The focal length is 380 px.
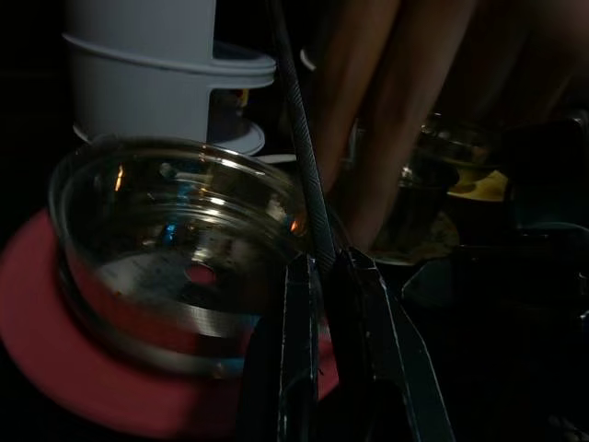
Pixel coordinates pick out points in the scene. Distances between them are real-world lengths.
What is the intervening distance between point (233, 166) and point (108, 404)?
0.468 feet

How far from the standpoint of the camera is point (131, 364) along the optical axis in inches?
5.61

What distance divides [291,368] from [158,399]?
96 millimetres

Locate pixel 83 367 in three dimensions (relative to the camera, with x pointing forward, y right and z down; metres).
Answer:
(0.136, -0.079, 0.055)

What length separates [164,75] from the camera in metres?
0.349

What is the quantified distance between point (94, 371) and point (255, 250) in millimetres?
108

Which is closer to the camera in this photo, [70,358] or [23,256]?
[70,358]

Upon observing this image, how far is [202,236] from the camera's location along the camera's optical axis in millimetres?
223

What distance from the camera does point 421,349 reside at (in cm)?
6.9

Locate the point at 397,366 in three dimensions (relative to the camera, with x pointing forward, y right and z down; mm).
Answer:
(64, 17, 26)

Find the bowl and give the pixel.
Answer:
[175,231]

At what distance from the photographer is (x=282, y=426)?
0.057 m

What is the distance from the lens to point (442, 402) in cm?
6.0

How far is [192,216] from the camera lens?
225 mm

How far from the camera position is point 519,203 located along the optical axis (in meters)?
0.213

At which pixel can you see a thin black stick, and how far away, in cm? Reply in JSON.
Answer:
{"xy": [296, 139], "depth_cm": 11.0}

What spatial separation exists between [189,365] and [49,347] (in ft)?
0.172

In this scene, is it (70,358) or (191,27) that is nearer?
(70,358)

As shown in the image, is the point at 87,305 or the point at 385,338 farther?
the point at 87,305
